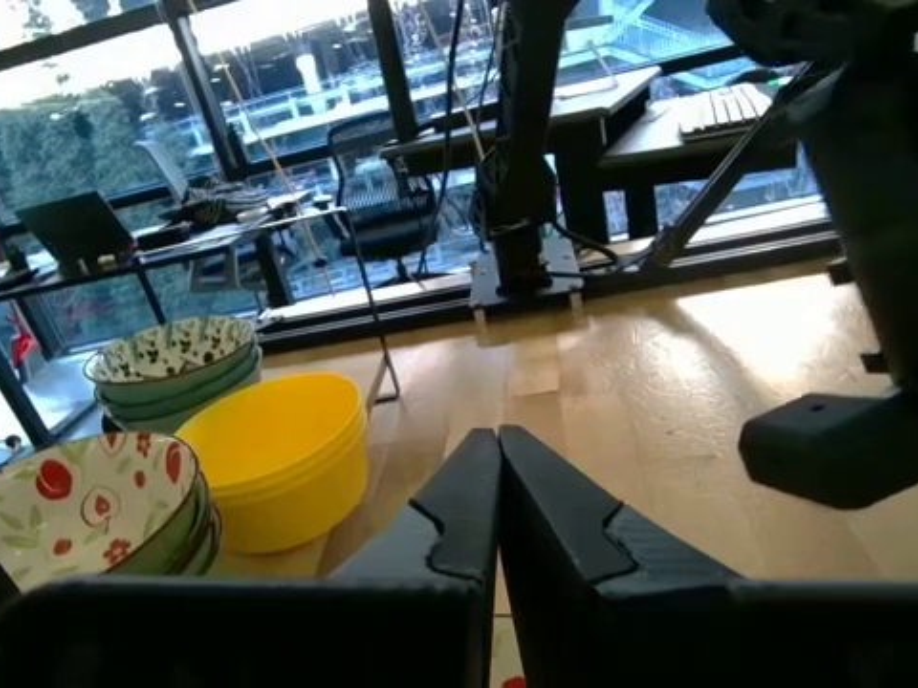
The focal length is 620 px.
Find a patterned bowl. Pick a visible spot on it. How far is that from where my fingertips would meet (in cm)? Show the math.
Where the fingertips would meet: pixel (497, 458), depth ≈ 11.0 cm
Patterned bowl: pixel (142, 379), depth ≈ 48.4 cm
Ahead = object depth − fingertip depth = 48.4 − 11.0 = 37.4 cm
Right of the fingertips ≈ -24.4 cm
Down from the fingertips ≈ 0.4 cm
Straight-line distance = √(ahead² + right² + down²) = √(37.4² + (-24.4)² + 0.4²) = 44.7 cm
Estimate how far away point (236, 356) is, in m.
0.459
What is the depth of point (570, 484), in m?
0.081
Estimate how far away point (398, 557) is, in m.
0.062
